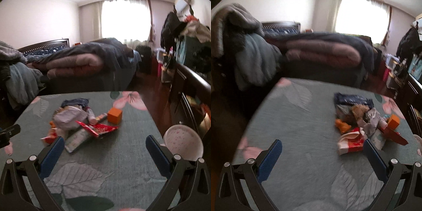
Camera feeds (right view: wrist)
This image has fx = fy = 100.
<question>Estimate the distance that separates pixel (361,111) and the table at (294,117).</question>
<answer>0.180 m.</answer>
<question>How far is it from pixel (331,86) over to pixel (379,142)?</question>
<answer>0.296 m.</answer>
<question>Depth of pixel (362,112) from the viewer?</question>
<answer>0.242 m.</answer>
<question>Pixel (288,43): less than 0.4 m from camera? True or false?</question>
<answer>False.</answer>
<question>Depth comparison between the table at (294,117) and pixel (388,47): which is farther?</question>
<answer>Pixel (388,47).</answer>
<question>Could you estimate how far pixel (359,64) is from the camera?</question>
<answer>0.548 m.</answer>
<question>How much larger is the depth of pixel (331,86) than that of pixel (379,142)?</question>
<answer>0.214 m.</answer>
